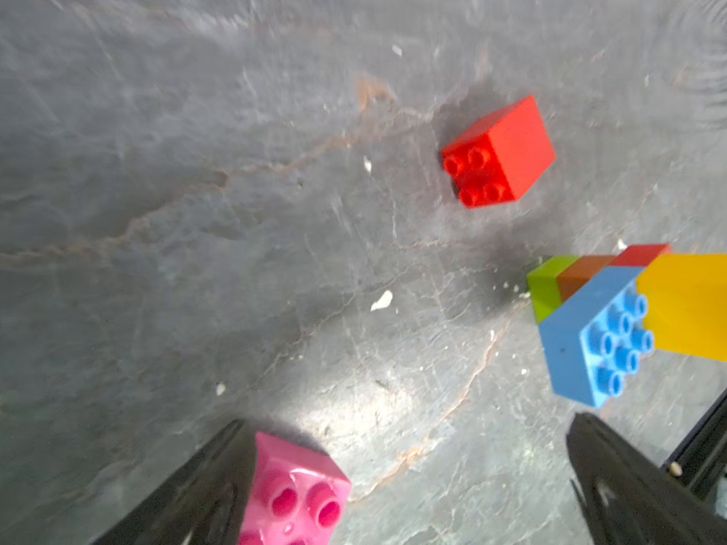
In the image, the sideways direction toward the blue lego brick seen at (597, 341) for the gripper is right.
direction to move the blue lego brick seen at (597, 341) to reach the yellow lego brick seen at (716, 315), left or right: right
